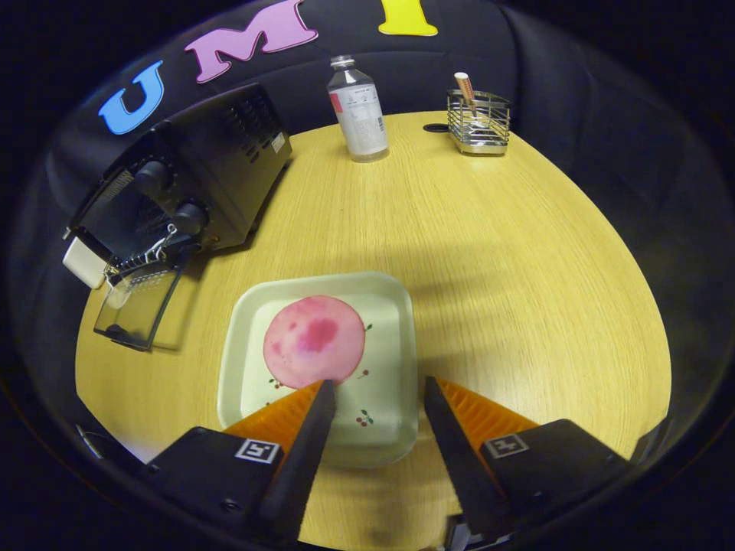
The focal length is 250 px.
toaster oven position in the image: [214, 164]
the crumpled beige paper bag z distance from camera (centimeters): Not in the image.
deeper object, the pale square plate vs the spot at [520, 183]: spot at [520, 183]
